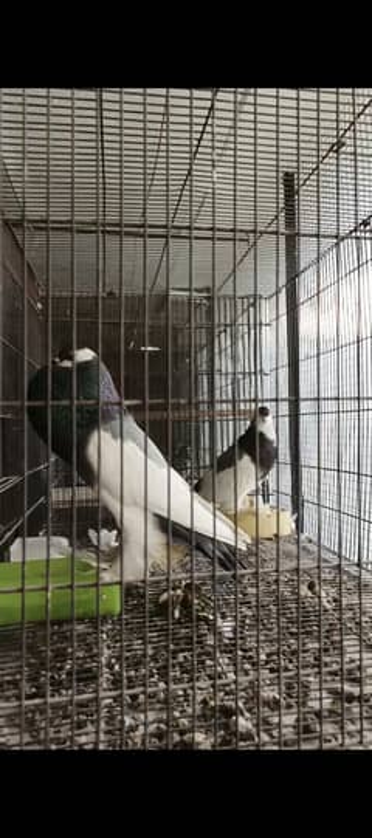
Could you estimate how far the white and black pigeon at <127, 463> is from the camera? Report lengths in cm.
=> The depth is 107.8 centimeters.
